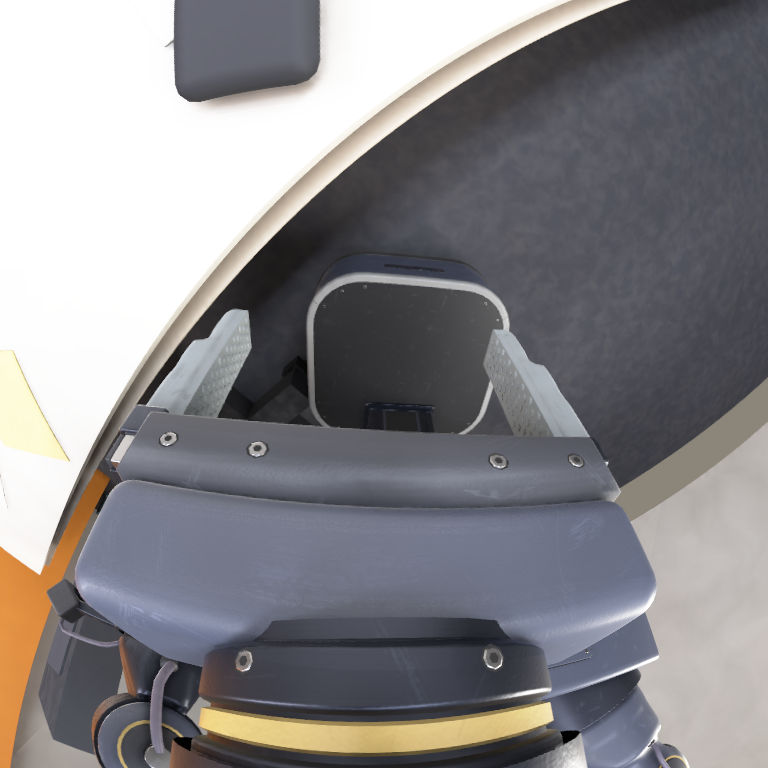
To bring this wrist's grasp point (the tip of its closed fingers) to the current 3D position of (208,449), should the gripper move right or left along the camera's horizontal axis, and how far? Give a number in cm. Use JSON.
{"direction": "left", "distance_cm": 3.0}

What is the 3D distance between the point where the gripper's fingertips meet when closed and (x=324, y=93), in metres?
0.159

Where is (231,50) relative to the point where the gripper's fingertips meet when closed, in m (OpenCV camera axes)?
(-0.077, -0.161, -0.035)

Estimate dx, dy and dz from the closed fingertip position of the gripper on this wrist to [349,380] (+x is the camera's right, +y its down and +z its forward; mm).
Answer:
(-79, 13, 734)

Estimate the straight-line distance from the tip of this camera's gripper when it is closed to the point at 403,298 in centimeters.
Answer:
63.3

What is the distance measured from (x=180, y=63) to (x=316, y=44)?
3.14 inches

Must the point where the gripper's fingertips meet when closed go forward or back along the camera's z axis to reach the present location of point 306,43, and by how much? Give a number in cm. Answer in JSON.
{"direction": "back", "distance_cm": 3.0}

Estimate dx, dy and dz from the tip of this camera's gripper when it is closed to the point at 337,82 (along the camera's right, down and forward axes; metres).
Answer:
(-0.022, -0.162, 0.005)

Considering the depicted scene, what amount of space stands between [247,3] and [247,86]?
5.4cm

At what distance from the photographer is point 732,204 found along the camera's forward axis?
0.776 meters

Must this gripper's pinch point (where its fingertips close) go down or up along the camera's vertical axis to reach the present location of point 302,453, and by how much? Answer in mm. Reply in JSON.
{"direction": "down", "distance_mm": 35}

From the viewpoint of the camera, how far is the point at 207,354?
11.8cm

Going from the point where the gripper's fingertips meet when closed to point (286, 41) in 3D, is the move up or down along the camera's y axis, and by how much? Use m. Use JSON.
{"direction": "up", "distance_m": 0.162}

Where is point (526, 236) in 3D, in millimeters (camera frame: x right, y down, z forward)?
(405, -419, 924)

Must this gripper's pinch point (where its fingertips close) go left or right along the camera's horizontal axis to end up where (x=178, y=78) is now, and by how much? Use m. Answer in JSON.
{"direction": "left", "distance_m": 0.112}

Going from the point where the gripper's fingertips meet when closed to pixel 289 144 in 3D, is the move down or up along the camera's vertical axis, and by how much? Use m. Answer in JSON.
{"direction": "up", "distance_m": 0.129}

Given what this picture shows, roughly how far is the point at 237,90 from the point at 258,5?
2.16 inches

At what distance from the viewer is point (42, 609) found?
85.4cm

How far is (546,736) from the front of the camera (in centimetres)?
3.0

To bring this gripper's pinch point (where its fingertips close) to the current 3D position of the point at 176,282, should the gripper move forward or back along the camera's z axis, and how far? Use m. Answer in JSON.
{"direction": "forward", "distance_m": 0.078}
